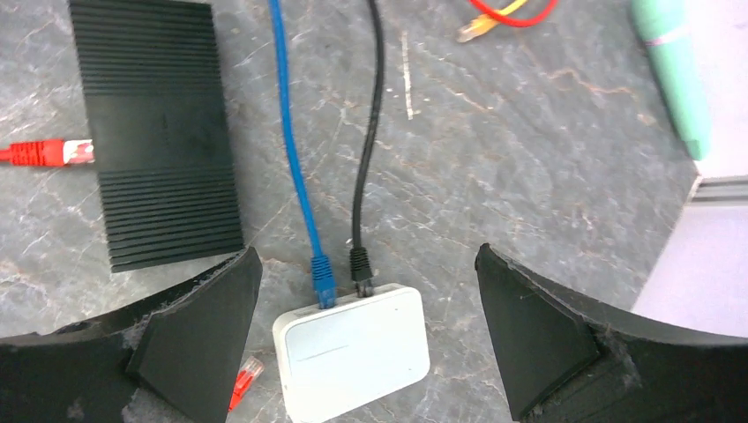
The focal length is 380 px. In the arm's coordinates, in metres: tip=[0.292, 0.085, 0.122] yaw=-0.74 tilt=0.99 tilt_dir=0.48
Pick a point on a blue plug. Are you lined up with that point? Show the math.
Blue plug: pixel (322, 272)
Spot straight below the gripper: (288, 241)
Gap right in the picture ~ 0.020 m
Gap up in the picture ~ -0.021 m
Picture right, in the arm's axes = (cos(yaw), sin(yaw)) = (cos(-0.74), sin(-0.74)) = (0.738, -0.674)
Picture up, in the arm's axes = (-sin(yaw), cos(yaw)) = (0.674, 0.738)
Move = gap right * picture right + gap up * picture up = 0.020 * (0.738, -0.674) + (-0.021) * (0.674, 0.738) = (0.001, -0.029) m
New position = tip + move = (0.292, 0.085) + (0.001, -0.029) = (0.293, 0.056) m
Length of the move = sqrt(0.001**2 + (-0.029)**2) = 0.029 m
Lined up (within 0.02 m)? 0.029 >= 0.02, so no
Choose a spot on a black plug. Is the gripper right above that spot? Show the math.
Black plug: pixel (359, 263)
Spot straight below the gripper: (288, 241)
Gap right in the picture ~ 0.048 m
Gap up in the picture ~ -0.017 m
Picture right, in the arm's axes = (cos(yaw), sin(yaw)) = (cos(-0.74), sin(-0.74)) = (0.738, -0.674)
Picture up, in the arm's axes = (-sin(yaw), cos(yaw)) = (0.674, 0.738)
Move = gap right * picture right + gap up * picture up = 0.048 * (0.738, -0.674) + (-0.017) * (0.674, 0.738) = (0.024, -0.045) m
New position = tip + move = (0.292, 0.085) + (0.024, -0.045) = (0.316, 0.040) m
Length of the move = sqrt(0.024**2 + (-0.045)**2) = 0.051 m
Lined up (within 0.02 m)? 0.051 >= 0.02, so no
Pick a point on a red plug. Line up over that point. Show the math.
Red plug: pixel (49, 152)
Spot straight below the gripper: (288, 241)
Gap right in the picture ~ -0.122 m
Gap up in the picture ~ 0.047 m
Picture right, in the arm's axes = (cos(yaw), sin(yaw)) = (cos(-0.74), sin(-0.74)) = (0.738, -0.674)
Picture up, in the arm's axes = (-sin(yaw), cos(yaw)) = (0.674, 0.738)
Move = gap right * picture right + gap up * picture up = -0.122 * (0.738, -0.674) + 0.047 * (0.674, 0.738) = (-0.058, 0.117) m
New position = tip + move = (0.292, 0.085) + (-0.058, 0.117) = (0.234, 0.202) m
Length of the move = sqrt((-0.058)**2 + 0.117**2) = 0.131 m
Lined up before moving (within 0.02 m)? 0.131 >= 0.02, so no
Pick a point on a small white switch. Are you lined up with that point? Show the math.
Small white switch: pixel (354, 353)
Spot straight below the gripper: (288, 241)
Gap right in the picture ~ 0.038 m
Gap up in the picture ~ -0.075 m
Picture right, in the arm's axes = (cos(yaw), sin(yaw)) = (cos(-0.74), sin(-0.74)) = (0.738, -0.674)
Picture up, in the arm's axes = (-sin(yaw), cos(yaw)) = (0.674, 0.738)
Move = gap right * picture right + gap up * picture up = 0.038 * (0.738, -0.674) + (-0.075) * (0.674, 0.738) = (-0.023, -0.081) m
New position = tip + move = (0.292, 0.085) + (-0.023, -0.081) = (0.269, 0.004) m
Length of the move = sqrt((-0.023)**2 + (-0.081)**2) = 0.084 m
Lined up (within 0.02 m)? 0.084 >= 0.02, so no
